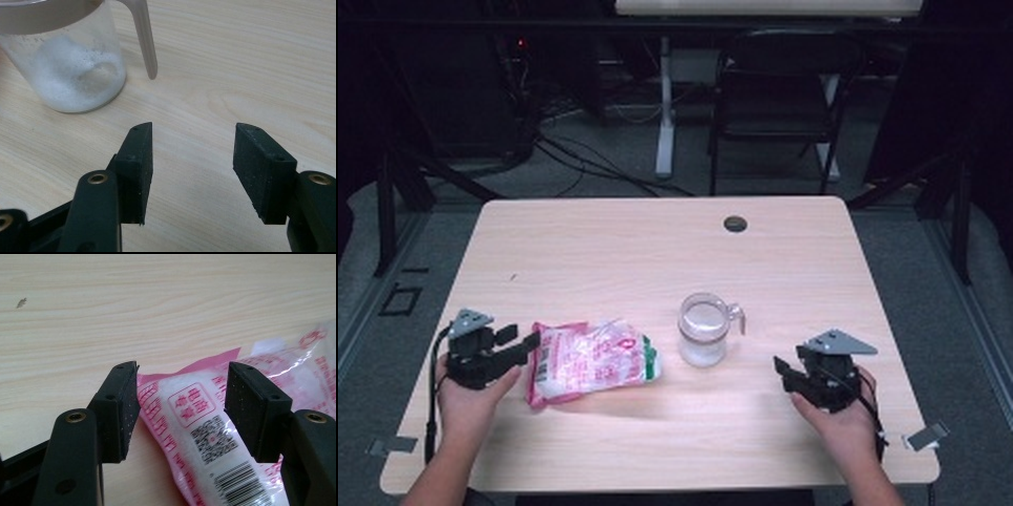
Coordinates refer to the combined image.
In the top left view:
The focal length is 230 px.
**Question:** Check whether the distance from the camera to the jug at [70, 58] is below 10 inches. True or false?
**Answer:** True

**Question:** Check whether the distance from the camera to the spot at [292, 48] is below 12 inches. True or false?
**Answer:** True

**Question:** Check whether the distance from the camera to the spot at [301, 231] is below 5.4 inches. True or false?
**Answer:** True

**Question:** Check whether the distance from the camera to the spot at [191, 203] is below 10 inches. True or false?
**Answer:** True

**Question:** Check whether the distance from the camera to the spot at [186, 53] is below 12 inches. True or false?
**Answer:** True

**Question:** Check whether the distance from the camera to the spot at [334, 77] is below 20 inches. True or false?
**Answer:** True

